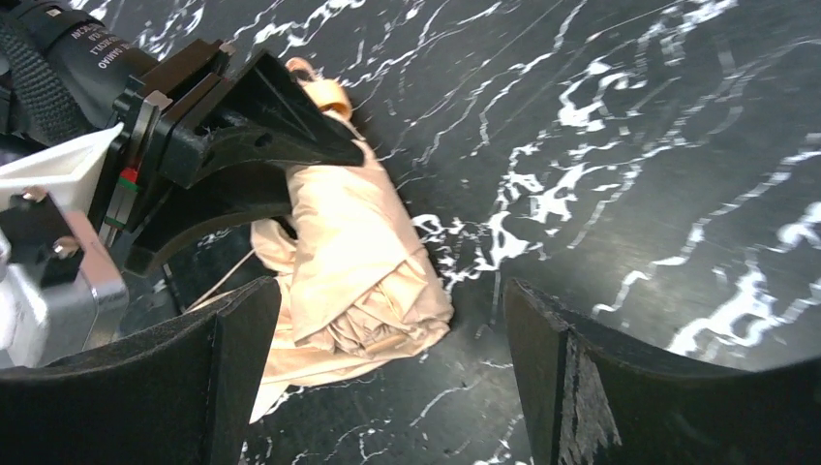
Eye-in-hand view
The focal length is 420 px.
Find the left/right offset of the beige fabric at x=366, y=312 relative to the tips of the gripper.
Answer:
Left by 0.5 in.
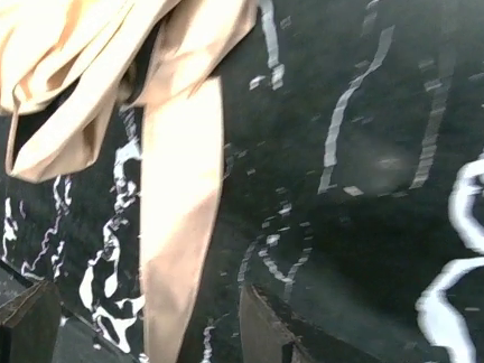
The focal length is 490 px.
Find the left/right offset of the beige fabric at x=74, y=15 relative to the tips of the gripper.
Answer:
Left by 0.9 in.
